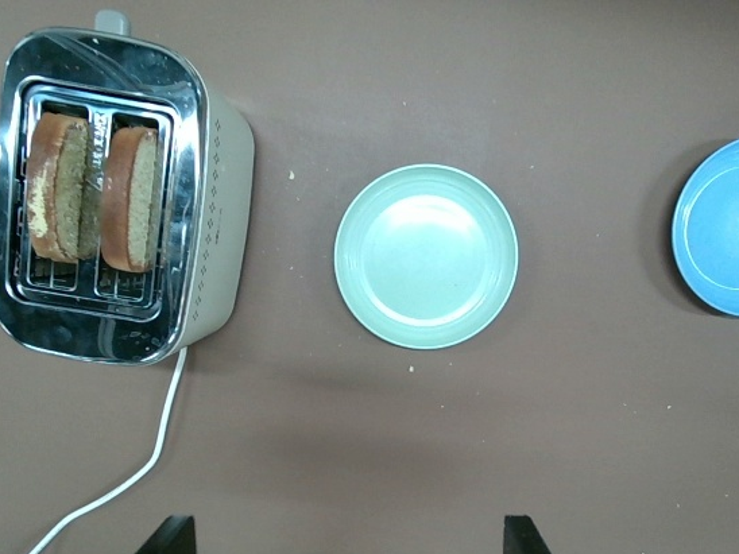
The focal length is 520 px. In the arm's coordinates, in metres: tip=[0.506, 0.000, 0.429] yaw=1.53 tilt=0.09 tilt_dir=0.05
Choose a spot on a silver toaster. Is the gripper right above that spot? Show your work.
Silver toaster: pixel (219, 204)
Where the gripper would land: (372, 318)
Gap right in the image: about -0.129 m
Gap up in the image: about 0.120 m
Image right, in the arm's axes = (cos(yaw), sin(yaw)) = (cos(1.53), sin(1.53)) = (0.041, 0.999)
Image up, in the arm's axes = (-sin(yaw), cos(yaw)) = (-0.999, 0.041)
Move = gap right * image right + gap up * image up = -0.129 * (0.041, 0.999) + 0.120 * (-0.999, 0.041) = (-0.125, -0.124) m
Target = tip + move = (0.506, 0.000) + (-0.125, -0.124) = (0.381, -0.124) m
Distance to move = sqrt((-0.125)^2 + (-0.124)^2) = 0.176 m
Lined up (within 0.02 m)? 0.176 >= 0.02, so no
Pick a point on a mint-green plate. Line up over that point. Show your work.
Mint-green plate: pixel (426, 255)
Where the gripper would land: (372, 318)
Gap right in the image: about 0.061 m
Gap up in the image: about 0.069 m
Image right, in the arm's axes = (cos(yaw), sin(yaw)) = (cos(1.53), sin(1.53)) = (0.041, 0.999)
Image up, in the arm's axes = (-sin(yaw), cos(yaw)) = (-0.999, 0.041)
Move = gap right * image right + gap up * image up = 0.061 * (0.041, 0.999) + 0.069 * (-0.999, 0.041) = (-0.066, 0.064) m
Target = tip + move = (0.506, 0.000) + (-0.066, 0.064) = (0.440, 0.064) m
Distance to move = sqrt((-0.066)^2 + 0.064^2) = 0.092 m
Lined up already (within 0.02 m)? 0.092 >= 0.02, so no
